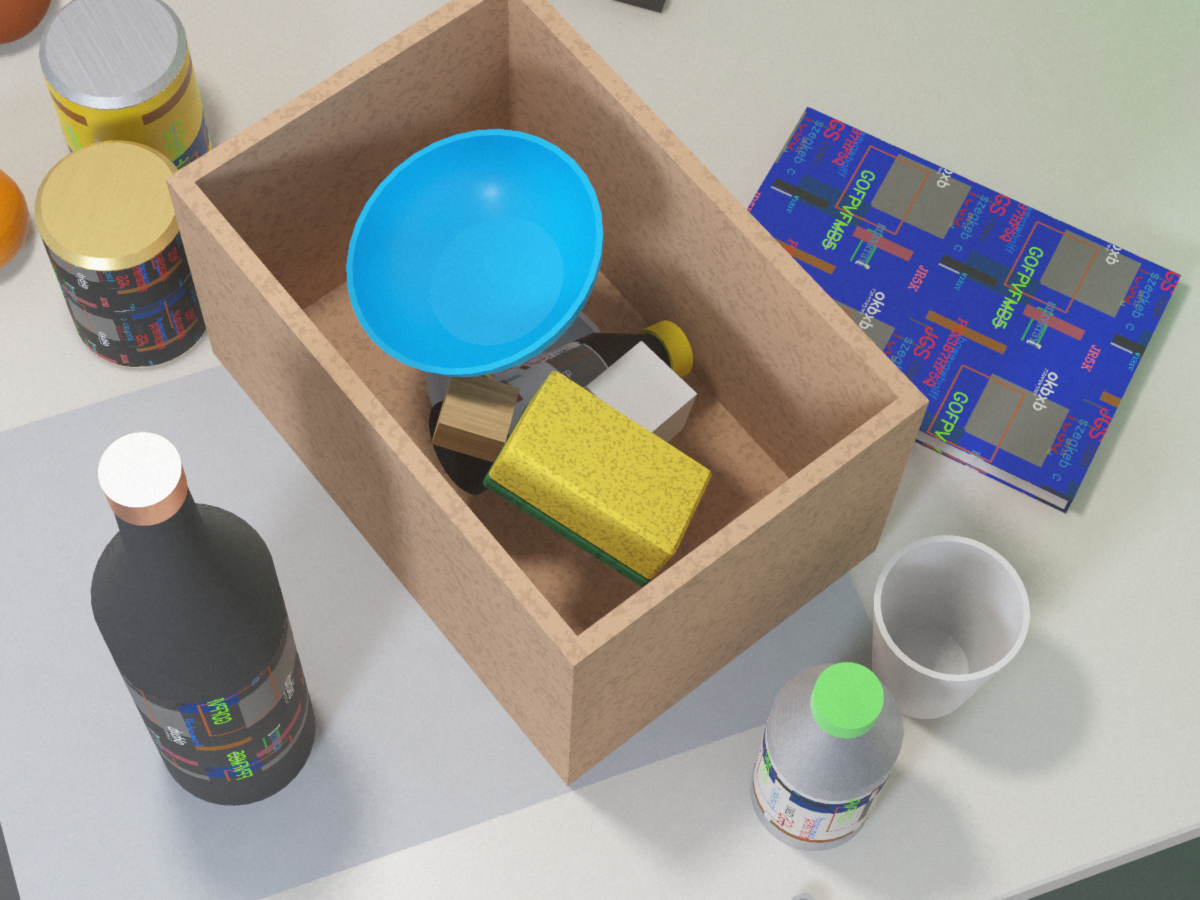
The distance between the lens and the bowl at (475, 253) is 41.9 inches.
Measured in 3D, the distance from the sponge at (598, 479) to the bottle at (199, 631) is 7.7 inches.
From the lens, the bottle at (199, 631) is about 35.1 inches away.
